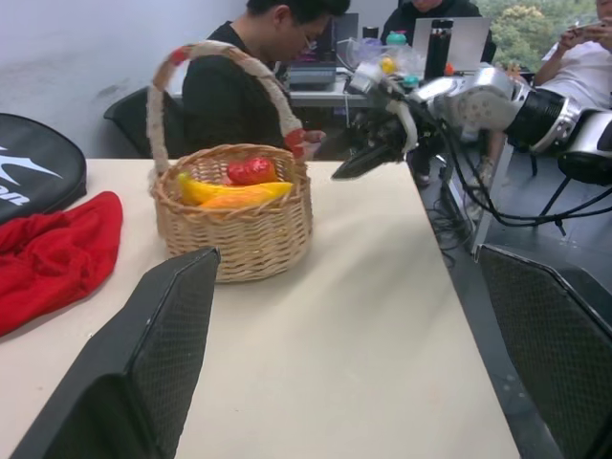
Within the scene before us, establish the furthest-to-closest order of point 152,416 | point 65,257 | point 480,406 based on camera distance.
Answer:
point 65,257, point 480,406, point 152,416

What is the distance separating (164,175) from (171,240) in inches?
3.20

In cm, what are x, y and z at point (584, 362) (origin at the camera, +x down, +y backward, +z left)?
(2.2, -6.5, -4.9)

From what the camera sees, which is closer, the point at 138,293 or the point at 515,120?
the point at 138,293

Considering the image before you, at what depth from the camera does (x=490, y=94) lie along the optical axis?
0.398 meters

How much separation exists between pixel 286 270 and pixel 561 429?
395 millimetres

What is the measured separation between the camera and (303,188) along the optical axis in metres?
0.437

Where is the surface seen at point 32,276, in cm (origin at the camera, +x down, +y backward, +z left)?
(5.3, -47.9, 34.5)

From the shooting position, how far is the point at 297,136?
0.399 m

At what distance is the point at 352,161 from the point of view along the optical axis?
41.7 centimetres

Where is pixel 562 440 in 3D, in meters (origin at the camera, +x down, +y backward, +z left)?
(0.039, -0.071, -0.049)

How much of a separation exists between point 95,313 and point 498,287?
0.438m

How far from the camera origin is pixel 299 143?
1.321 ft

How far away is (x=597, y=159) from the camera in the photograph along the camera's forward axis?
374mm

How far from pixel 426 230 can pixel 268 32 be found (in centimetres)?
64.5

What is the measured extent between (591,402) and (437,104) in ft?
1.360

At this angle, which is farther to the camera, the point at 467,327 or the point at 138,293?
the point at 467,327

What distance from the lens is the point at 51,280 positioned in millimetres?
468

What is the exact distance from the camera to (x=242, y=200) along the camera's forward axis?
1.401 feet

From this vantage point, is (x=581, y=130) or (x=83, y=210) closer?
(x=581, y=130)

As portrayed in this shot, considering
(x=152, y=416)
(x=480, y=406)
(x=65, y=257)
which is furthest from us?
(x=65, y=257)

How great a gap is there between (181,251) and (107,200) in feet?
0.915

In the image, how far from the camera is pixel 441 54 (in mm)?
1154
